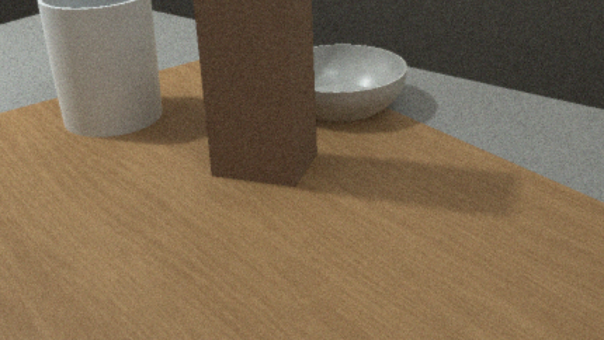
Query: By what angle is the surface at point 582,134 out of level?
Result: 0 deg.
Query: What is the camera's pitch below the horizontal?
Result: 29 deg.
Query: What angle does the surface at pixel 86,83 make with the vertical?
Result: 1 deg.
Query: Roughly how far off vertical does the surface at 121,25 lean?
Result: 0 deg.
